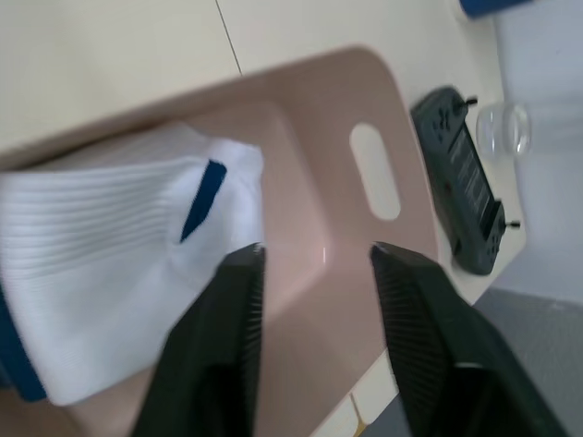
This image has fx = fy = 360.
excess range of the spot at (332,184) relative to the spot at (164,307) (centimetres): 11.4
distance the spot at (164,307) to the spot at (191,202) (centimetres): 4.7
lens-to-spot at (491,65) distance (centimetres): 46.0
the spot at (191,202) behind the spot at (86,221) (depth) (centimetres): 2.6
camera-to-spot at (300,214) distance (centimetres): 28.0
viewer distance to the spot at (346,174) (centimetres): 25.7
est. distance the spot at (300,214) to the spot at (86,221) (centimetres): 17.5
range the spot at (346,174) to the spot at (491,65) (centimetres): 34.1
